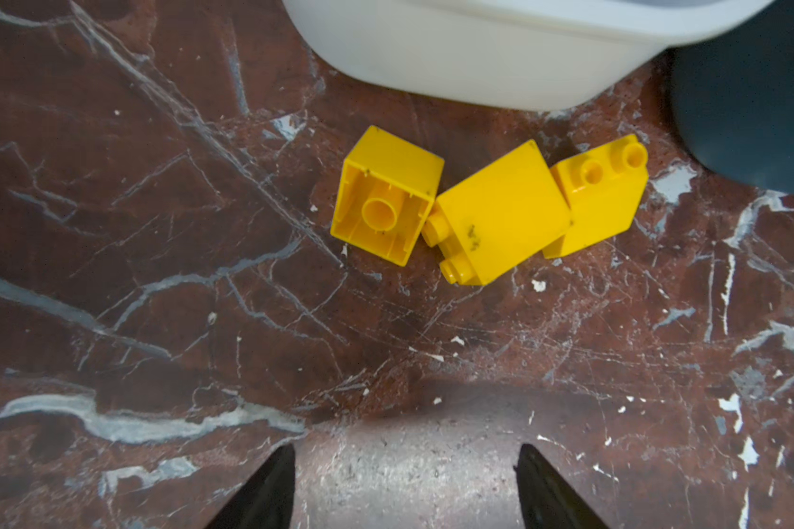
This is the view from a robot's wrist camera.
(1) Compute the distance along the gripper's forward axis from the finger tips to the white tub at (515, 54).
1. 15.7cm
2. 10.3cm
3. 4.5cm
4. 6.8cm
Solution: 3
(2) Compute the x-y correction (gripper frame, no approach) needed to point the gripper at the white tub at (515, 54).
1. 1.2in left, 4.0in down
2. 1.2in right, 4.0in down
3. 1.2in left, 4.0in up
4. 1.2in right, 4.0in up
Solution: 4
